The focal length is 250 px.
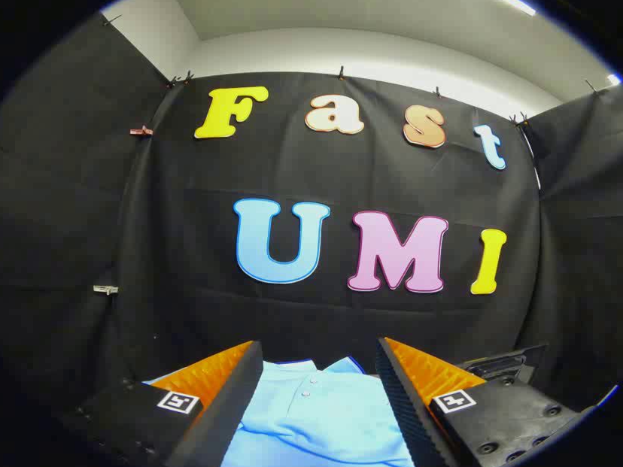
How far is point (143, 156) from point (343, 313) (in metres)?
1.11

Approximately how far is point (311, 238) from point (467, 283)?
669 millimetres

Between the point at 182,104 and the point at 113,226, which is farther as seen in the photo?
the point at 182,104

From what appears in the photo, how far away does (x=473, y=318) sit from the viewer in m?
0.82

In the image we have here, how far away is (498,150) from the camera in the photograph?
92.2 centimetres

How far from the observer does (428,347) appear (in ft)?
2.65

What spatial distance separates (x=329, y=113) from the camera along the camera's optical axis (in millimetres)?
909

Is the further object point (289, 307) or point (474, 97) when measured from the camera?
point (474, 97)

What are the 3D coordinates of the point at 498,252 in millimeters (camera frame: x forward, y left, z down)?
(859, -822, 88)

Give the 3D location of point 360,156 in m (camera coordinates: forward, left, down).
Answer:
(0.890, -0.182, -0.338)

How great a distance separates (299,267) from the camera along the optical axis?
0.84 metres

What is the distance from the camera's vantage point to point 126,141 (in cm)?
74.6

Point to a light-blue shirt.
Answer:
(316, 427)

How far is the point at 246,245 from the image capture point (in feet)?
2.76

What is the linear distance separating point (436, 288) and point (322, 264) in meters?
0.45

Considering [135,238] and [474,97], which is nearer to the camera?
[135,238]

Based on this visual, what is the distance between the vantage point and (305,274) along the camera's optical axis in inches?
32.93

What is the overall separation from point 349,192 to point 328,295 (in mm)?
424
